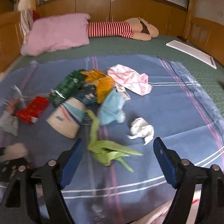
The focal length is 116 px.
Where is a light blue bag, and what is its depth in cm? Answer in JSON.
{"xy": [111, 108], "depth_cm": 26.4}
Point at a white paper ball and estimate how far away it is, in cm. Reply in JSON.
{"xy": [141, 129], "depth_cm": 24.9}
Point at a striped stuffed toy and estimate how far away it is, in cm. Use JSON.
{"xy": [120, 29], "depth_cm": 84.3}
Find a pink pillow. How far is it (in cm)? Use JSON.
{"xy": [57, 34], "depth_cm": 62.1}
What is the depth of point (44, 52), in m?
0.638
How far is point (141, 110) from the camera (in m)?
0.320
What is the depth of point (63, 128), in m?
0.237
